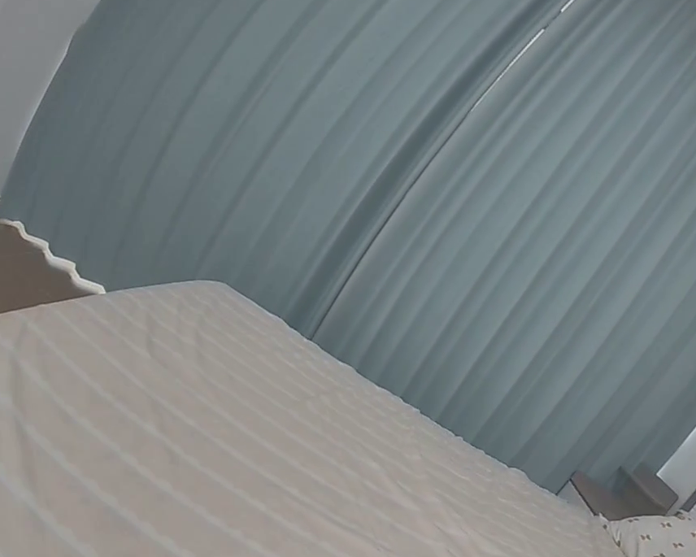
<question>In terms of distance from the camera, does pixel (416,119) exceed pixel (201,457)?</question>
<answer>yes</answer>
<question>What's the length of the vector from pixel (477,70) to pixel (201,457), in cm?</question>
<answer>155 centimeters</answer>
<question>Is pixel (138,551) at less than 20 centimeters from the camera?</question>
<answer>no</answer>
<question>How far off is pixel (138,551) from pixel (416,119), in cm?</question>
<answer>153 centimeters</answer>
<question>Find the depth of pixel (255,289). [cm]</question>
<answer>170 centimeters</answer>
